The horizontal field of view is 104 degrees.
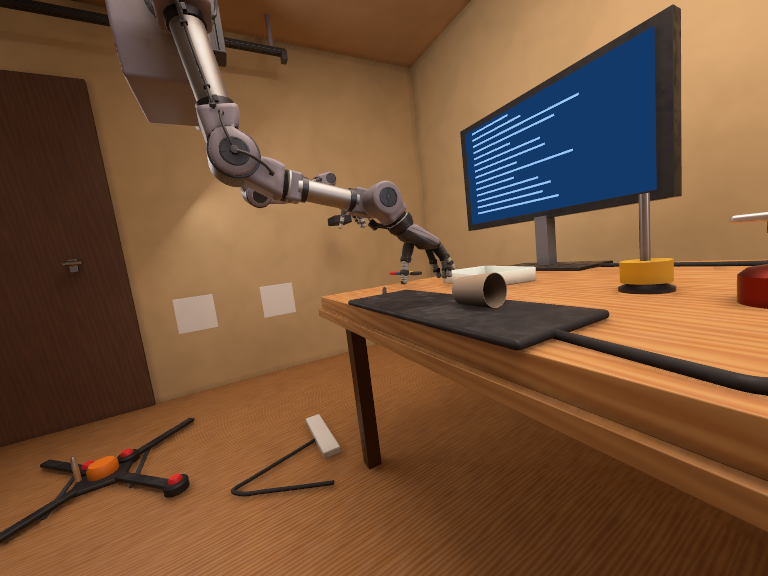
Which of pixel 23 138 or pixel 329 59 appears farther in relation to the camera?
pixel 329 59

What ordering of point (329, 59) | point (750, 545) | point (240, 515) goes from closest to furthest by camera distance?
1. point (750, 545)
2. point (240, 515)
3. point (329, 59)

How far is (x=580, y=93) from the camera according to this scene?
3.480 ft

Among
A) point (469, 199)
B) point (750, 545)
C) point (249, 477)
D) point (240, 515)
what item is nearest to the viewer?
point (750, 545)

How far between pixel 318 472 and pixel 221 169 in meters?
1.234

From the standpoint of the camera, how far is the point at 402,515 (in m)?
1.026

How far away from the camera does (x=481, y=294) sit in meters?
0.571

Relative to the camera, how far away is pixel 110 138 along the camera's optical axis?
201.1cm

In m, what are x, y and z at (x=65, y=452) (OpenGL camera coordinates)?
(-1.773, -0.916, -1.681)

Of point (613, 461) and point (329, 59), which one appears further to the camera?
point (329, 59)

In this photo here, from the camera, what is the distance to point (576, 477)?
109.7cm

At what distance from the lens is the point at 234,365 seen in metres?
2.422

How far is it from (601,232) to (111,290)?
3.114m

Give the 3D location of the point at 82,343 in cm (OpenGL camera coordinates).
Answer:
(-197.1, -36.3, -197.4)

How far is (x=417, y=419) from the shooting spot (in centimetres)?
159.2

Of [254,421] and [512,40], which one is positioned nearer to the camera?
[254,421]

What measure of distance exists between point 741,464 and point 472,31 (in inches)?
116.86

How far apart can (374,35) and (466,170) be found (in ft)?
5.957

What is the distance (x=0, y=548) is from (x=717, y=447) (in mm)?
2022

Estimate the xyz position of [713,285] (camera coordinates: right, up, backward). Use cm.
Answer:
(68.3, 0.5, -62.6)

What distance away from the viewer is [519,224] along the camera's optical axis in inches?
86.82

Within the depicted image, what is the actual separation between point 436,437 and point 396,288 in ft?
2.490

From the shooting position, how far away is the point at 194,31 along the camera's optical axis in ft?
1.802
